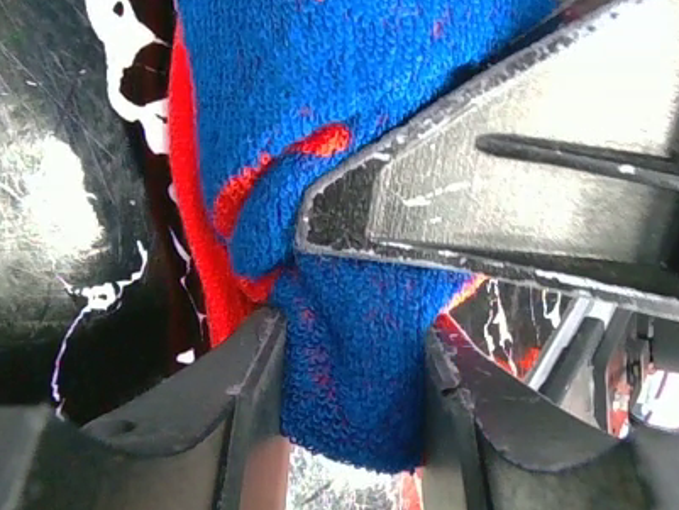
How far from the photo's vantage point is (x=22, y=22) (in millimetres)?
106

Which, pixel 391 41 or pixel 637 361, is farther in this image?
pixel 637 361

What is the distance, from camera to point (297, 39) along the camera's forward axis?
4.05 inches

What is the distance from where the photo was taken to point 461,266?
0.369 ft

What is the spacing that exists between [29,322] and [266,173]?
47mm

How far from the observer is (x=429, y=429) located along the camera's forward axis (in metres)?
0.08

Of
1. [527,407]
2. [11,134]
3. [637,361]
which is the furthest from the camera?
[637,361]

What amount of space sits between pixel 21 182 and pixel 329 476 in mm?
118

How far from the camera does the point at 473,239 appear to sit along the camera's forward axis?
4.53 inches

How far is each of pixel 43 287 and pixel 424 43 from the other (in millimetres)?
76

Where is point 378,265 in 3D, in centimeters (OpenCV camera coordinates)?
(0.7, 0.2, 11.4)

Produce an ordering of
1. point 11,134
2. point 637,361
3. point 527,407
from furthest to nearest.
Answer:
point 637,361 > point 11,134 > point 527,407

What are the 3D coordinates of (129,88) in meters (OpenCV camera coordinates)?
(-0.039, -0.031, 0.123)

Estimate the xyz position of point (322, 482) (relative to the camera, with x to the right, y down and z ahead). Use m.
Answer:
(-0.005, 0.062, 0.184)

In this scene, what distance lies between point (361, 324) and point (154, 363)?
4.6 centimetres

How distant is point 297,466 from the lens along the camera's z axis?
101mm

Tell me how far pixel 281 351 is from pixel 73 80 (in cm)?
5.9

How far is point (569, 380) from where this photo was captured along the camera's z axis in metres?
0.36

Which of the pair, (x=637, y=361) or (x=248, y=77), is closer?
(x=248, y=77)

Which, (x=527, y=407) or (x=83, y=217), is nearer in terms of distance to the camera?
(x=527, y=407)

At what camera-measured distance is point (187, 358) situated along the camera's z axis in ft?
0.46

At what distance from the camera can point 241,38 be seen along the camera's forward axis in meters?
0.11
